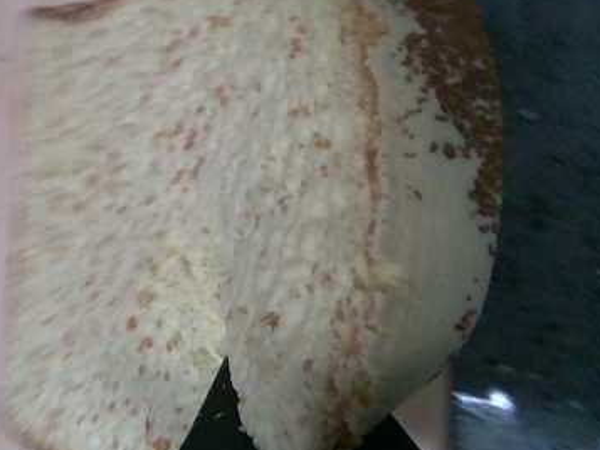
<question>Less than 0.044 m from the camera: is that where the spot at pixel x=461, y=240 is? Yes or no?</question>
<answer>no</answer>
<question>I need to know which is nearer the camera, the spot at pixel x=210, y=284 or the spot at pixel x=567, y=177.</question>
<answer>The spot at pixel x=210, y=284, it seems.</answer>
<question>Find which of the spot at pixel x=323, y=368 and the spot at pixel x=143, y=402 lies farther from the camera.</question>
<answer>Looks like the spot at pixel x=143, y=402.</answer>
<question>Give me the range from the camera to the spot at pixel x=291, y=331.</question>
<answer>Approximately 0.073 m.</answer>
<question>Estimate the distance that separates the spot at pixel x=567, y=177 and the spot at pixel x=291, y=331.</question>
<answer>Straight line: 0.105 m.</answer>
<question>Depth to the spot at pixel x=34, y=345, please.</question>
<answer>Roughly 0.142 m.</answer>
